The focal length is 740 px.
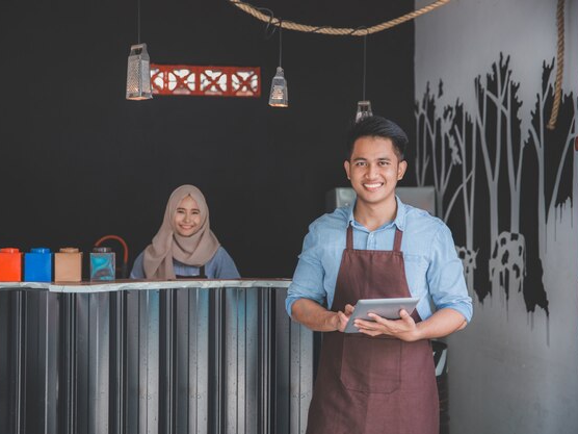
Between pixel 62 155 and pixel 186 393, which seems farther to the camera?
pixel 62 155

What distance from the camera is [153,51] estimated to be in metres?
5.85

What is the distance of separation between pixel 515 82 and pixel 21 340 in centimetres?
278

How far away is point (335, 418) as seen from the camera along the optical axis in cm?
224

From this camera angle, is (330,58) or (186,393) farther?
(330,58)

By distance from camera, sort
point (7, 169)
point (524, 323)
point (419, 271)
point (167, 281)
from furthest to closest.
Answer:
point (7, 169) > point (524, 323) > point (167, 281) > point (419, 271)

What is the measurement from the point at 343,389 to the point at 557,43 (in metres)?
2.05

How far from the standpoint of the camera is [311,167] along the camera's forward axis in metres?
6.05

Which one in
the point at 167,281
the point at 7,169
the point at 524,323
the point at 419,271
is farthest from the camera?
the point at 7,169

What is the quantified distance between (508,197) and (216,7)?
305 centimetres

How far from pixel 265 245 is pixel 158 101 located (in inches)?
56.5

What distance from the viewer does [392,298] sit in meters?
2.13

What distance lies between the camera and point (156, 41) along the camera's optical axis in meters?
5.87

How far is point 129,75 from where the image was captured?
3.57 metres

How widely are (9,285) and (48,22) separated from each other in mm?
3239

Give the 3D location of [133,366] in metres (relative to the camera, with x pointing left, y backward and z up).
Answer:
(0.66, -3.14, -0.64)

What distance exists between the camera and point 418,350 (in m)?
2.23

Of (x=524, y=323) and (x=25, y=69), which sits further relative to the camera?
(x=25, y=69)

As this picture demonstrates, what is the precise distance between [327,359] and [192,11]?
14.0 ft

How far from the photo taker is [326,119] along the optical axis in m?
6.06

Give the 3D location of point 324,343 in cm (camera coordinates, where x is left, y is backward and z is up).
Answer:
(-11, -238, -41)

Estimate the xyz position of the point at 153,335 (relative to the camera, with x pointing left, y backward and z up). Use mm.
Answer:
(578, -3153, -505)

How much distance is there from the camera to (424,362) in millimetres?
2244
